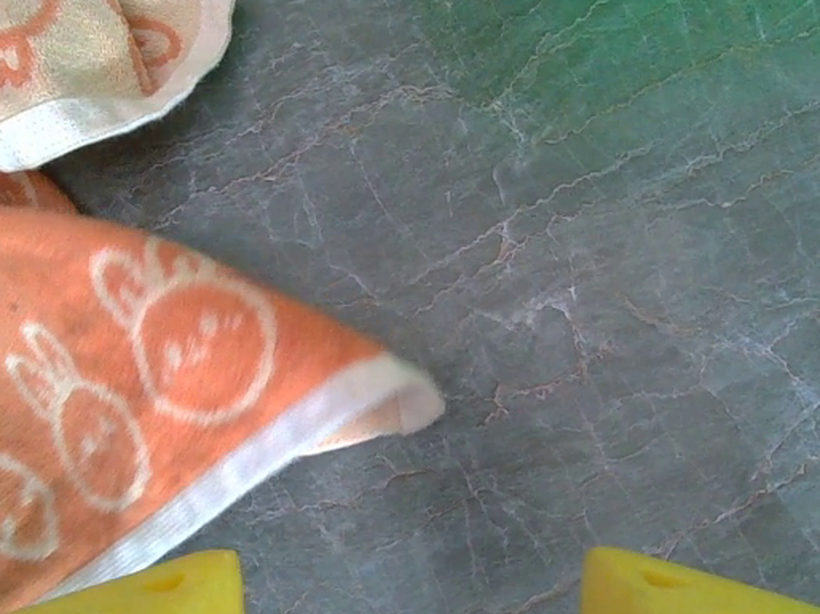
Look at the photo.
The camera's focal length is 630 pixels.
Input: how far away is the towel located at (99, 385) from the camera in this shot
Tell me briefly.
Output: That's 199 mm.
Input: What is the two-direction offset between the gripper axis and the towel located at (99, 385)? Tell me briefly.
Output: Shift 99 mm to the left and 26 mm down.
